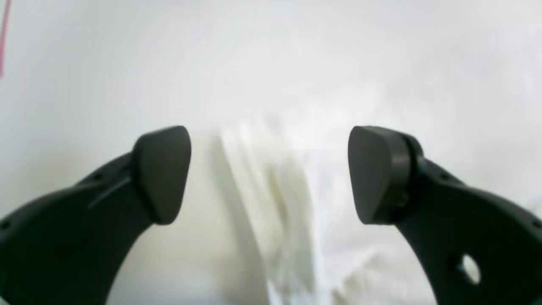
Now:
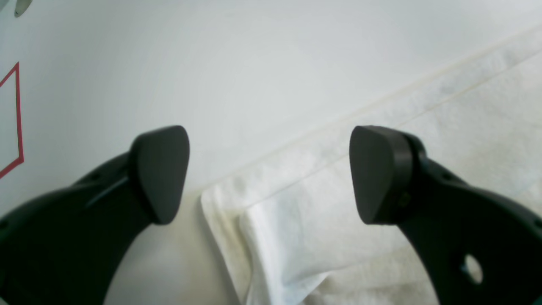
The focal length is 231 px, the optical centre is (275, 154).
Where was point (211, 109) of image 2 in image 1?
[237, 29]
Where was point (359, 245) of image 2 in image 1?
hidden
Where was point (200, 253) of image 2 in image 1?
[209, 205]
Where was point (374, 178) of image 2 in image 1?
on the gripper
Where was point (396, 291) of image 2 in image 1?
hidden
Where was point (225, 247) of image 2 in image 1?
[246, 198]
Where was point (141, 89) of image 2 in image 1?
out of view
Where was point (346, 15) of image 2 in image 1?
out of view
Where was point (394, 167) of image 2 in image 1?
on the gripper
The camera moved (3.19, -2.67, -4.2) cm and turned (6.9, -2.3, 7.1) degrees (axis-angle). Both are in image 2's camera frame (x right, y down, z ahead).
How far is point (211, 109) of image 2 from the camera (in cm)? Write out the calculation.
Match in image 1: (237, 29)
Lens distortion: small
Without the rotation = (237, 29) rotated by (-6.9, 2.3, -7.1) degrees = (236, 68)
Parallax in y = 68 − 109 = -41 px
Pixels from centre = 68 − 154 = -86 px
Depth = (focal length × move down − pixels from centre × move ahead) ÷ parallax = (231 × (-2.67) − (-86) × (-4.2)) ÷ (-41) = (-616.77 − 361.2) ÷ (-41) = -977.97 ÷ (-41) = 23.9 cm
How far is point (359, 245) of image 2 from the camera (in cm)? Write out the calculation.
Match in image 1: hidden, so can't triangulate
Depth by eye ≈ 16.6 cm
